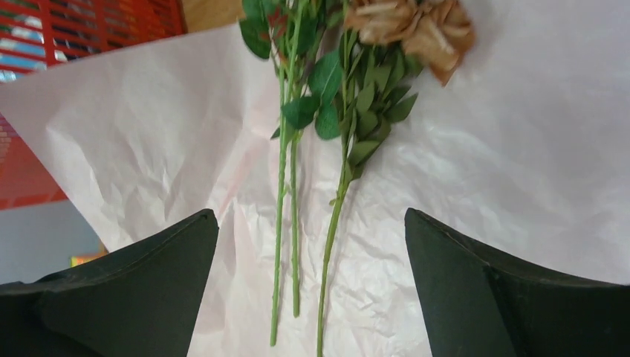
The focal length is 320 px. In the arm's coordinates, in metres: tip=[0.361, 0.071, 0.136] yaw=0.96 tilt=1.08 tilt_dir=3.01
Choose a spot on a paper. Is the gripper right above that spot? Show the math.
Paper: pixel (143, 120)
Spot straight below the gripper: (408, 202)
Gap right in the image: about -0.240 m
Gap up in the image: about 0.081 m
Image right, in the arm's axes = (cos(yaw), sin(yaw)) = (cos(0.96), sin(0.96)) = (0.574, 0.819)
Image up, in the arm's axes = (-sin(yaw), cos(yaw)) = (-0.819, 0.574)
Move = gap right * image right + gap up * image up = -0.240 * (0.574, 0.819) + 0.081 * (-0.819, 0.574) = (-0.204, -0.150) m
Goal = tip + move = (0.361, 0.071) + (-0.204, -0.150) = (0.157, -0.079) m
Length of the move = sqrt((-0.204)^2 + (-0.150)^2) = 0.253 m
Lined up (within 0.02 m)? 0.253 >= 0.02, so no
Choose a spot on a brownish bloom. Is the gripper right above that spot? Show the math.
Brownish bloom: pixel (432, 26)
Spot straight below the gripper: (408, 202)
Gap right in the image: about 0.034 m
Gap up in the image: about 0.108 m
Image right, in the arm's axes = (cos(yaw), sin(yaw)) = (cos(0.96), sin(0.96)) = (0.574, 0.819)
Image up, in the arm's axes = (-sin(yaw), cos(yaw)) = (-0.819, 0.574)
Move = gap right * image right + gap up * image up = 0.034 * (0.574, 0.819) + 0.108 * (-0.819, 0.574) = (-0.069, 0.090) m
Goal = tip + move = (0.361, 0.071) + (-0.069, 0.090) = (0.292, 0.161) m
Length of the move = sqrt((-0.069)^2 + 0.090^2) = 0.113 m
Lined up (within 0.02 m)? 0.113 >= 0.02, so no
